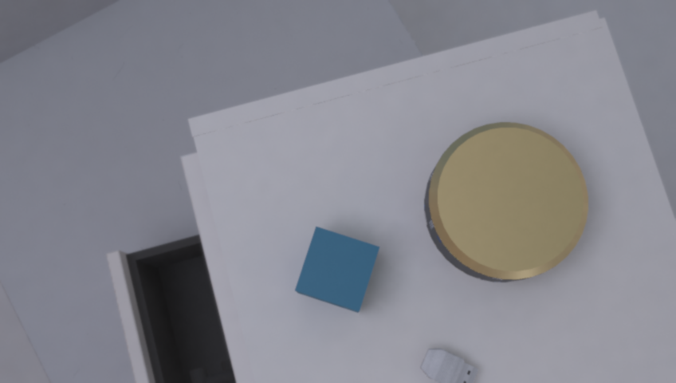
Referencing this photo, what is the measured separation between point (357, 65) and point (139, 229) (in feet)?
0.994

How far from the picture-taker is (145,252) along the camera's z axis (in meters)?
0.762

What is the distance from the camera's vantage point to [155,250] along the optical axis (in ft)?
2.500

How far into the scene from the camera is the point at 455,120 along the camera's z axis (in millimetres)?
466

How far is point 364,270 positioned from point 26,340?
121.2 cm

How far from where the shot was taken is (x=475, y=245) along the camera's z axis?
41.9cm

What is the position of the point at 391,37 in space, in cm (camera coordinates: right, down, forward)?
(6.0, -17.5, 91.3)

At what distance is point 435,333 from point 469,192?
8.3 cm

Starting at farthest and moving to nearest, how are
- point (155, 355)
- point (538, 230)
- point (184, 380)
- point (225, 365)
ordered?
1. point (184, 380)
2. point (155, 355)
3. point (225, 365)
4. point (538, 230)

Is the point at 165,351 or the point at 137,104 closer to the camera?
the point at 165,351

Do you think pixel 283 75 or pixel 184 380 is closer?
pixel 184 380

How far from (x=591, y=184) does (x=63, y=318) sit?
0.612 meters

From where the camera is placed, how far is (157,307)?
2.622ft

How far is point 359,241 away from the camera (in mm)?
419

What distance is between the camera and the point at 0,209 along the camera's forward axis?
0.881 metres

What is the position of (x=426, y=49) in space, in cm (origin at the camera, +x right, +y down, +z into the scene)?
(17.2, -27.3, 154.7)

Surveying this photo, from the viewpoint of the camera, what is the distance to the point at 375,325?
1.465ft
